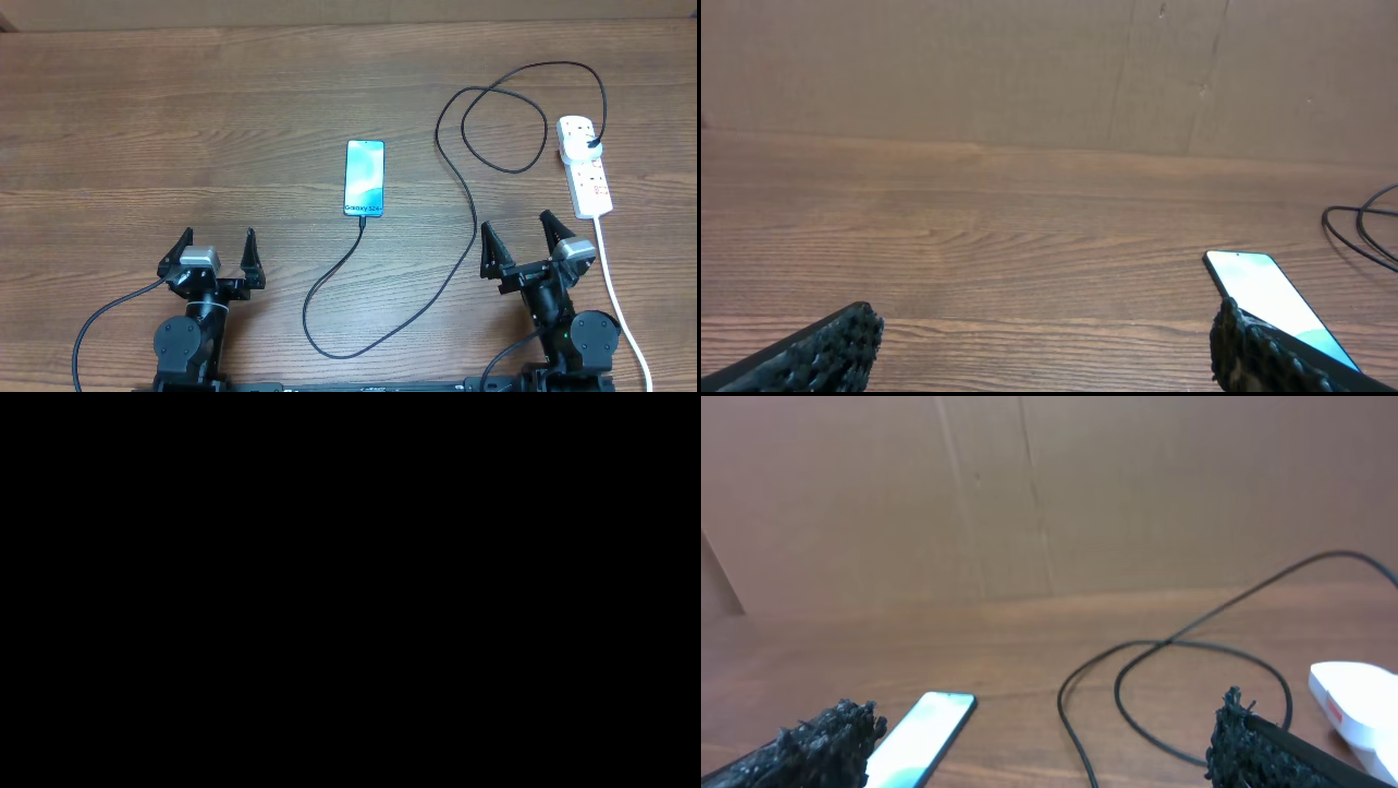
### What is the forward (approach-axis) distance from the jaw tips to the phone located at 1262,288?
20.1 centimetres

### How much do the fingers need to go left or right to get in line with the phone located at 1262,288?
20.9 centimetres right

